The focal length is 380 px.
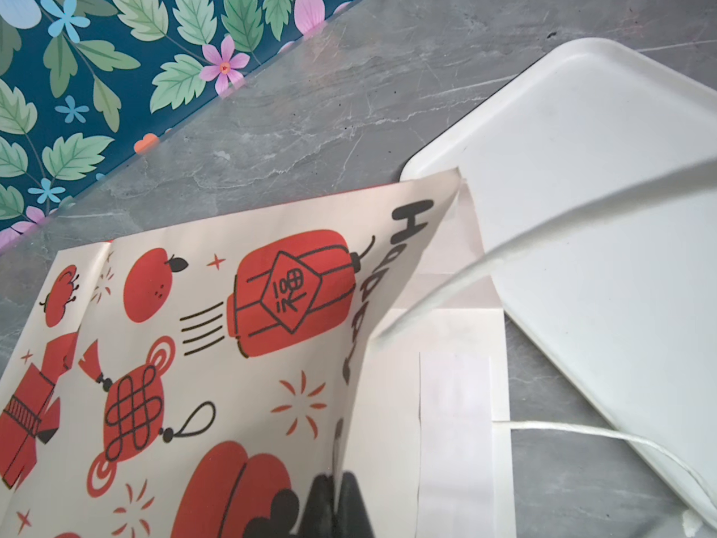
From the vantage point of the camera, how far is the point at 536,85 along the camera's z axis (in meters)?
0.346

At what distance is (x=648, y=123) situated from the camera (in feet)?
1.005

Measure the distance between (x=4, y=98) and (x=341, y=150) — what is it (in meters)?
0.339

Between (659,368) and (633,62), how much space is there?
23.6 cm

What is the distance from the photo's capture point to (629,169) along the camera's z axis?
0.962 ft

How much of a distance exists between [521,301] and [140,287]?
0.241 metres

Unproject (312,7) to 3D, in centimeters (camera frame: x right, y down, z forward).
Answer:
(-5.9, -30.2, 47.5)

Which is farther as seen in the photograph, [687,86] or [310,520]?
[687,86]

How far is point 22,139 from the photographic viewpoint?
0.392 meters

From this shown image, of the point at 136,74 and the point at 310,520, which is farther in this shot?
the point at 136,74

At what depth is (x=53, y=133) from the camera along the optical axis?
40.5 centimetres

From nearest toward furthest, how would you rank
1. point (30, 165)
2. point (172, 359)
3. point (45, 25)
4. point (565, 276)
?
point (172, 359), point (565, 276), point (45, 25), point (30, 165)

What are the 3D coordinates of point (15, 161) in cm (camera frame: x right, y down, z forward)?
(-37.9, -11.1, 40.0)

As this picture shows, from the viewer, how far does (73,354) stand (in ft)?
0.675

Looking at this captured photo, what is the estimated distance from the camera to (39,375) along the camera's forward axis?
0.700 feet

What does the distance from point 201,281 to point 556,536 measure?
0.233 metres

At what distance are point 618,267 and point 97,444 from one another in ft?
1.053

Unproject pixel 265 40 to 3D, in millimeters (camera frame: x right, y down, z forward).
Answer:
(-116, -262, 468)

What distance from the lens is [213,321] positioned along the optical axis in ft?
0.558

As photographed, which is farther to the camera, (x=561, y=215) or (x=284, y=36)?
(x=284, y=36)

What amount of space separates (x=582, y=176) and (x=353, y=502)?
299 millimetres

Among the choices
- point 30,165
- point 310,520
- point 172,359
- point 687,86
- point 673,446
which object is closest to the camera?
point 310,520

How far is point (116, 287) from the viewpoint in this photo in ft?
0.698
